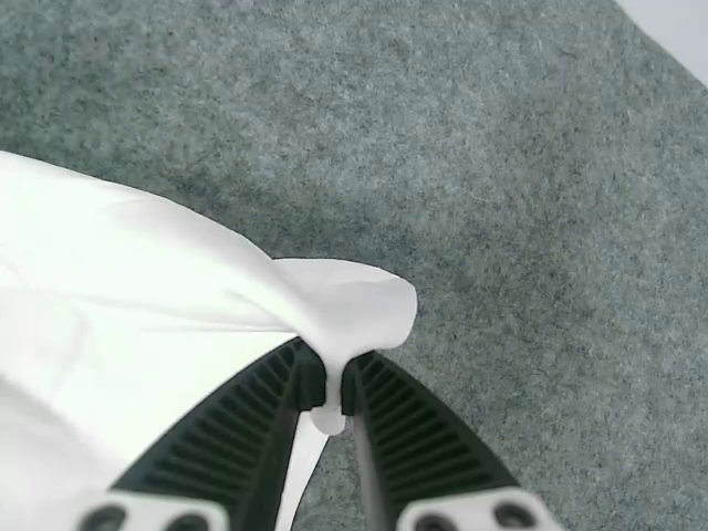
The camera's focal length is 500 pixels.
[INFO] point x=321, y=495 or point x=444, y=441 in front: point x=444, y=441
[INFO] sensor-to-point x=133, y=135 distance: 0.212 m
[INFO] shallower of point x=518, y=324 and point x=112, y=166: point x=112, y=166
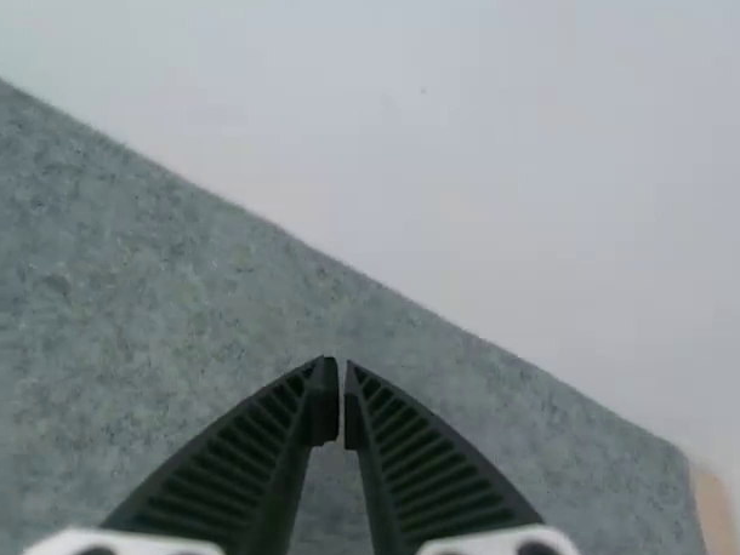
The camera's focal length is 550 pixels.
[INFO] point x=357, y=417 or point x=86, y=491 in front: point x=357, y=417
[INFO] sensor-to-point x=334, y=274 distance: 0.355 m
[INFO] shallower of point x=703, y=424 and point x=40, y=485: point x=40, y=485
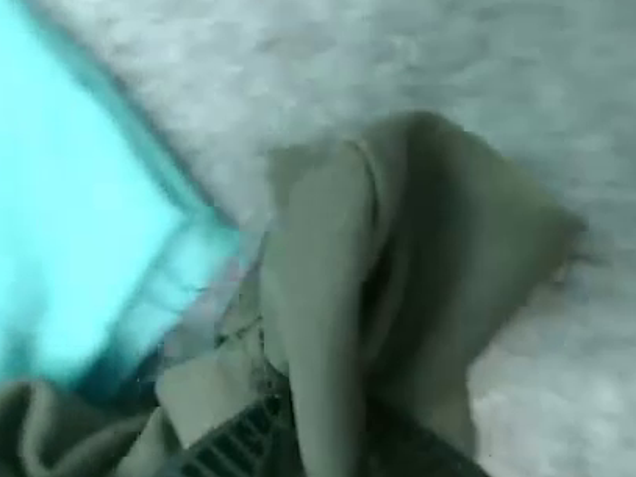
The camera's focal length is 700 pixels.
[INFO] point x=103, y=335 or point x=352, y=235 in front: point x=352, y=235
[INFO] sensor-to-point x=486, y=349 distance: 0.124 m
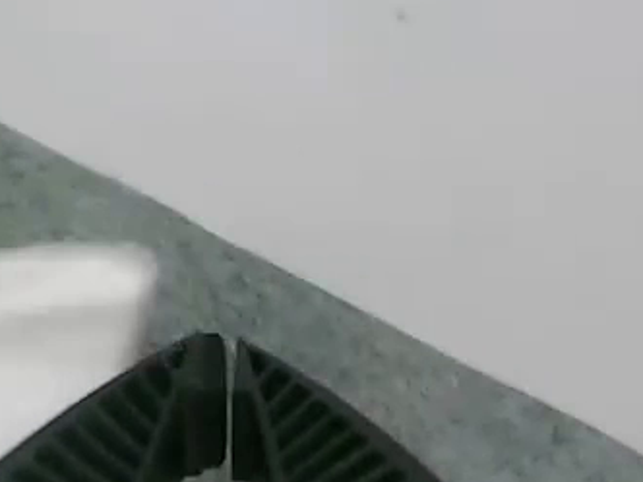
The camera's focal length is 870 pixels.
[INFO] point x=481, y=37 or point x=217, y=287 in front: point x=481, y=37
[INFO] sensor-to-point x=22, y=229 distance: 0.295 m
